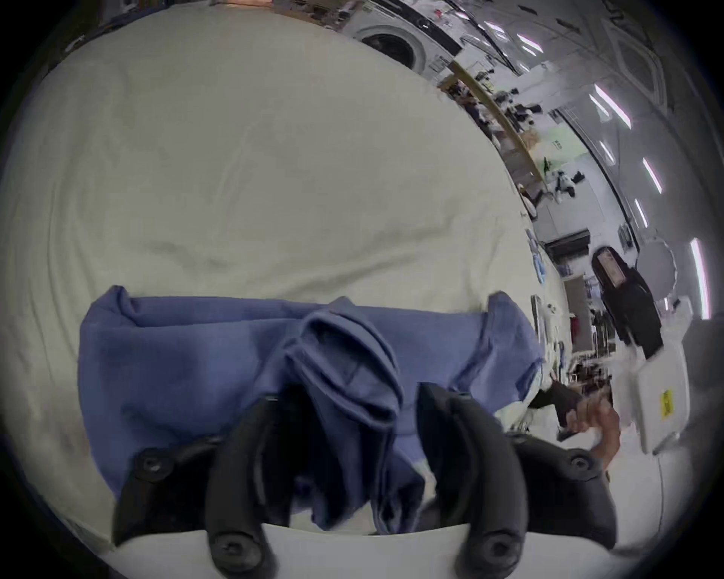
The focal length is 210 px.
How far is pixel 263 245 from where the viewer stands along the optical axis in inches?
4.74

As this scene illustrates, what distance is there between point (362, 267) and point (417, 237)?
0.259 ft

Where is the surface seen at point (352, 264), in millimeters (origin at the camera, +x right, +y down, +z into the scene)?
(-7, -18, 154)

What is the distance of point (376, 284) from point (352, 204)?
6.9cm

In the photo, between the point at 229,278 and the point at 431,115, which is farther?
the point at 431,115

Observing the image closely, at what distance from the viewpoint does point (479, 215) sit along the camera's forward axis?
0.33 meters

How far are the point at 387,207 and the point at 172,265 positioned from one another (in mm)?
176

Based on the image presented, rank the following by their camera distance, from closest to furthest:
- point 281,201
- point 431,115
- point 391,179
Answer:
point 281,201 < point 391,179 < point 431,115

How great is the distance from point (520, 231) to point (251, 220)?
0.69 m

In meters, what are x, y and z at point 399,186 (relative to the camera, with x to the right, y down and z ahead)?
(0.039, -0.111, 0.209)

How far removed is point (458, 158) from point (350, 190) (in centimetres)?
33.0

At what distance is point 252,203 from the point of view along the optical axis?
0.12m

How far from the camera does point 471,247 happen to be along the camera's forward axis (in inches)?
10.70

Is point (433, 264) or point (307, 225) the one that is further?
point (433, 264)

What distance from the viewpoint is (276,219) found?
129 millimetres

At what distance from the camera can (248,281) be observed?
110mm

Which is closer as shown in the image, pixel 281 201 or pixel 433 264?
pixel 281 201

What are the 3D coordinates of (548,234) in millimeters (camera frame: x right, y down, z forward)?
(3854, -1157, 3245)

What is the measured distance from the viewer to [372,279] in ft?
0.53

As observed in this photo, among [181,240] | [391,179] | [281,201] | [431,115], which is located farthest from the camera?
[431,115]

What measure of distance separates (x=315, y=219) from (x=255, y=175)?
5.5 cm

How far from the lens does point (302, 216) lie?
140mm

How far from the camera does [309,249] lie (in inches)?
5.41
